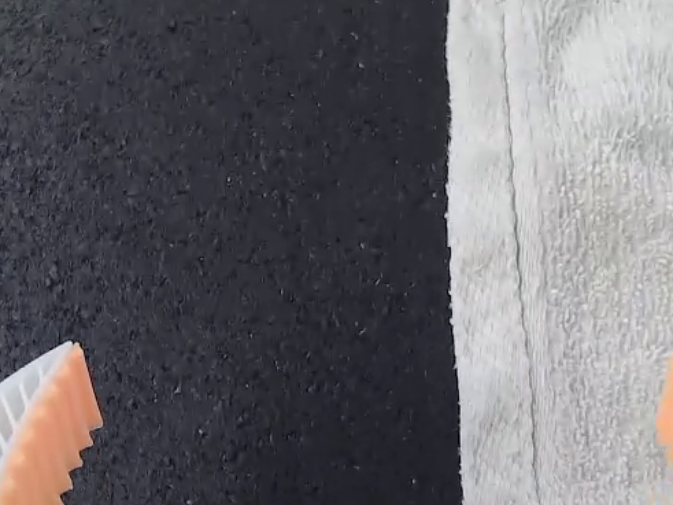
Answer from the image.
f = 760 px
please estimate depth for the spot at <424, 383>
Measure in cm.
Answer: about 14.2cm
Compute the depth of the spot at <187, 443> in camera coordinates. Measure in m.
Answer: about 0.139m
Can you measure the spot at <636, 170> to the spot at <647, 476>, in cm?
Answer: about 6.5cm
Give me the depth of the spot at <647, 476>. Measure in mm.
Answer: about 133mm
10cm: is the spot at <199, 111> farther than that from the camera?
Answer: yep
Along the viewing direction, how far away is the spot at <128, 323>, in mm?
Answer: about 146mm
